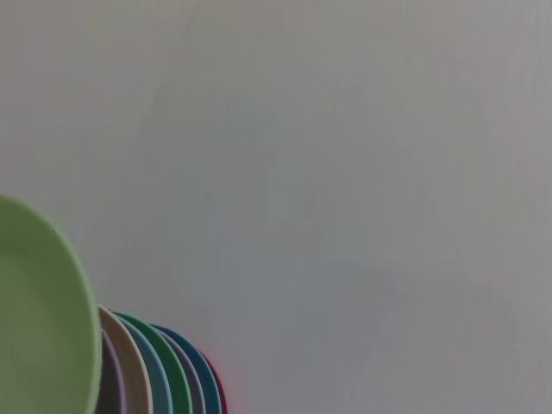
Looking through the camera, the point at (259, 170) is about 0.579 m away.
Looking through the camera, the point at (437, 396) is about 0.475 m away.
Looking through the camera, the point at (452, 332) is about 0.490 m away.
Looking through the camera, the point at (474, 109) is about 0.552 m away.
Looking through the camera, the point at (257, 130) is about 0.595 m away.
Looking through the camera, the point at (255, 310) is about 0.532 m away.
